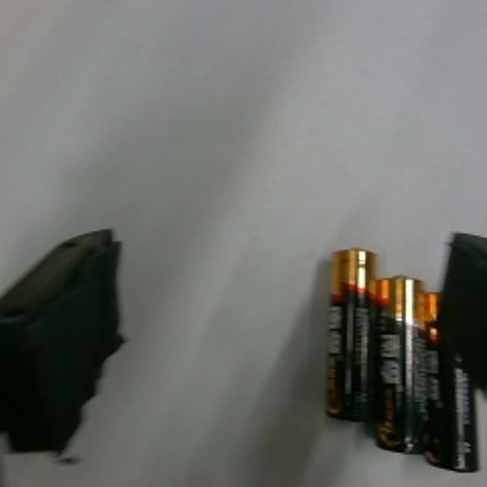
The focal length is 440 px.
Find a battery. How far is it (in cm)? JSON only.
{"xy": [354, 260], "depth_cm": 13.2}
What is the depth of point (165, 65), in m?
0.163
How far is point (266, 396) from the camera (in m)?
0.134
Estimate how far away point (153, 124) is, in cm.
15.7
